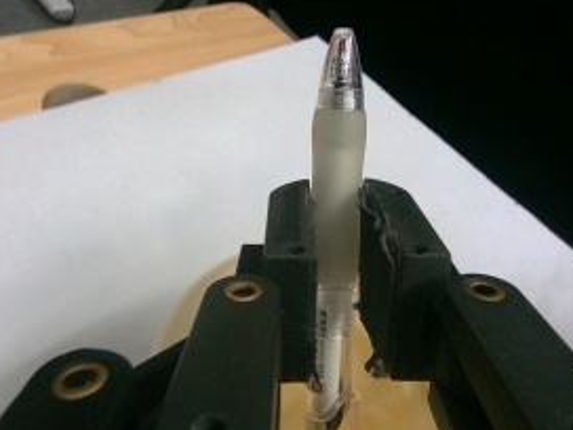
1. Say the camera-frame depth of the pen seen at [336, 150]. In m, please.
0.093 m
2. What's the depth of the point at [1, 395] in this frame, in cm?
18.1 cm
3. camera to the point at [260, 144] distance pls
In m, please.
0.331 m
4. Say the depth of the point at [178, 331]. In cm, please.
22.3 cm
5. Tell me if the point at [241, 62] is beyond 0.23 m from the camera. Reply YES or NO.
YES
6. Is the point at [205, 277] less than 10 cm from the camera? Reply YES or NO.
NO
